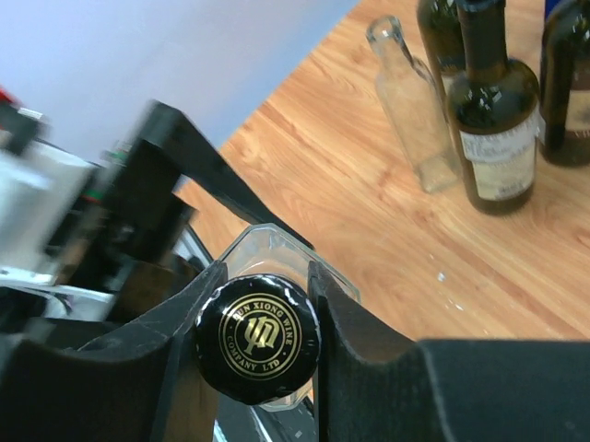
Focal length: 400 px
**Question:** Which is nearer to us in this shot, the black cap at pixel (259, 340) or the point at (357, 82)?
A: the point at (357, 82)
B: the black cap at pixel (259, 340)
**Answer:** B

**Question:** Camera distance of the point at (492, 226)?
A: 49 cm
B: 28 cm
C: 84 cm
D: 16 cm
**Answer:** A

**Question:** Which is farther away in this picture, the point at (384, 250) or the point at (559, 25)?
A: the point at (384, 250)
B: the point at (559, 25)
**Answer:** A

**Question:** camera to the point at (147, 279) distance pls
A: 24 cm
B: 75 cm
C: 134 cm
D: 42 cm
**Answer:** A

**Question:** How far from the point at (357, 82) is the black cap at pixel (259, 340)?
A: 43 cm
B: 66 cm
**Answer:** B

